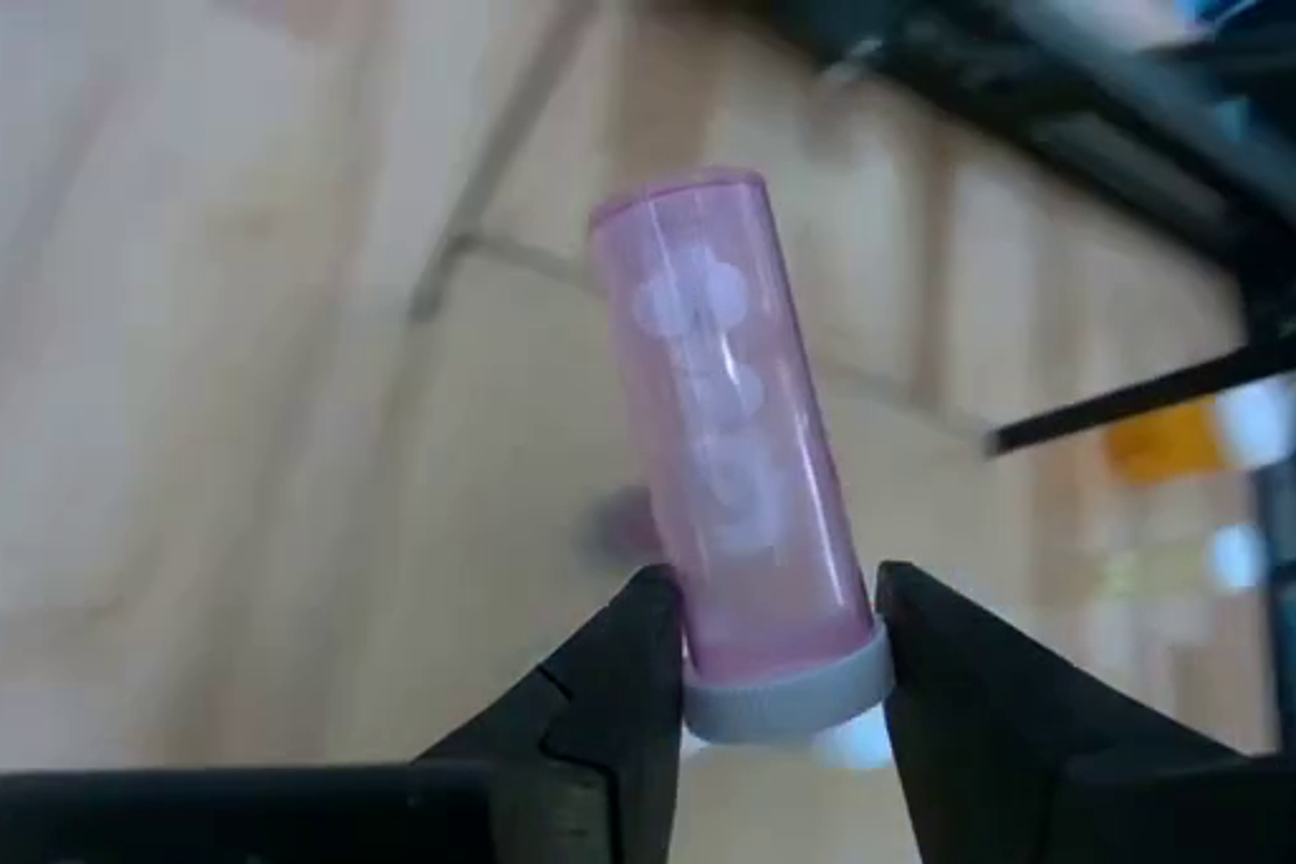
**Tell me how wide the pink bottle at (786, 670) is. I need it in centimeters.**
2.2

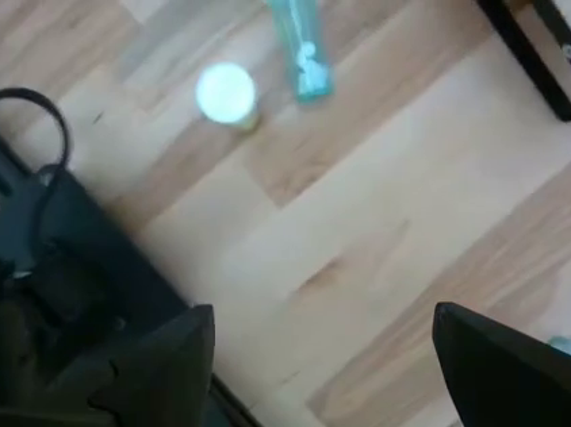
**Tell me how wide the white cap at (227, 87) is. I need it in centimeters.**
2.7

